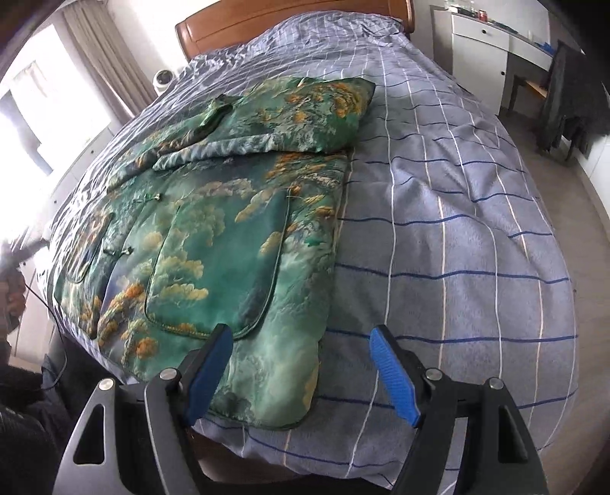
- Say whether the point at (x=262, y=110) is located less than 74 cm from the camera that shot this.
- yep
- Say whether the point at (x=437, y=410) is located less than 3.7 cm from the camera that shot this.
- nope
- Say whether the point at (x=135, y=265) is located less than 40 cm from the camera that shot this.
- yep
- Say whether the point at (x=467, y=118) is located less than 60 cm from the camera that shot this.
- yep
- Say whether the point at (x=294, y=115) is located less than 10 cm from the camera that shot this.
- nope
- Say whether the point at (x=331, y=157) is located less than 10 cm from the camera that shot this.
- nope
